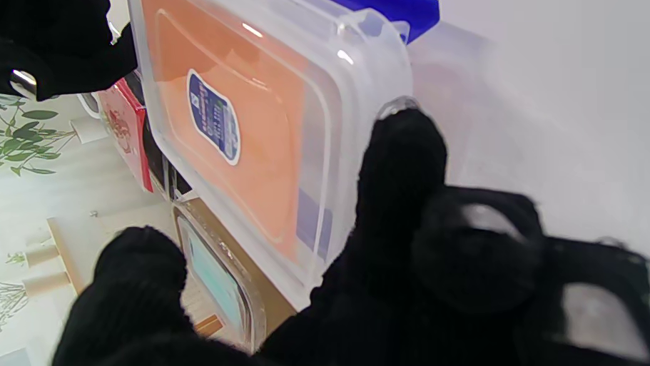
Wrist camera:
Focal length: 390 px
Q: Find the depth of point (464, 104).
A: Roughly 178 millimeters
Q: Find the depth of point (38, 28).
A: Roughly 241 millimeters
Q: Find the depth of point (75, 210).
A: Roughly 686 millimeters
Q: Find the depth of point (470, 170).
A: Roughly 186 millimeters
Q: Find the depth of point (598, 102).
A: Roughly 136 millimeters
